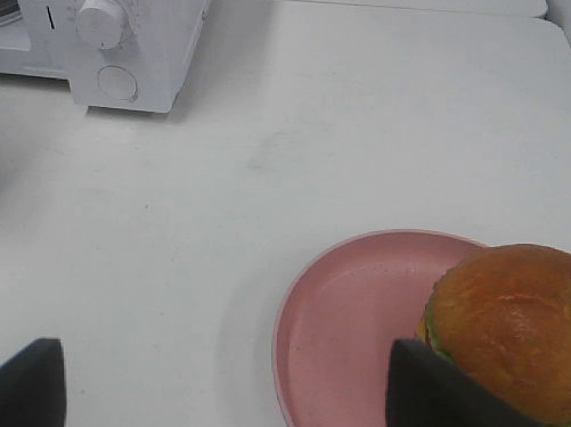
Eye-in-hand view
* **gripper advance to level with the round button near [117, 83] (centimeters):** 41.8
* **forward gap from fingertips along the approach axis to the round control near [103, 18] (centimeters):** 36.9
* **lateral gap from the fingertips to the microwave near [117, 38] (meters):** left by 0.079
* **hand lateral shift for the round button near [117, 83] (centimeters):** left by 8.9
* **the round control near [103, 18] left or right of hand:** left
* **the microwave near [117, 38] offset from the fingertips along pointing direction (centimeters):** 37.6
